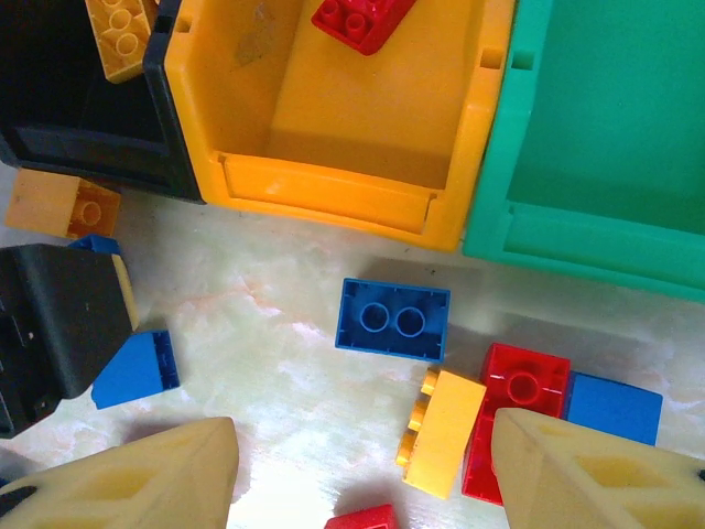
Q: what is distance between the yellow brick located at x=441, y=430 and the surface at x=584, y=434
A: 10.3 cm
Q: Guess how far the surface at x=202, y=313 is from the lens.
A: 22.9 cm
Q: What's farther from the viewpoint: the surface at x=234, y=447 or the yellow brick located at x=441, y=430?
A: the yellow brick located at x=441, y=430
Q: Find the depth of the surface at x=584, y=434.
A: 7.5 cm
Q: Is it the case that the surface at x=362, y=244 lies farther from the camera than the surface at x=54, y=305? Yes or no?
A: yes
Q: From where the camera stands, is the surface at x=559, y=444 or the surface at x=79, y=107 closer?
A: the surface at x=559, y=444
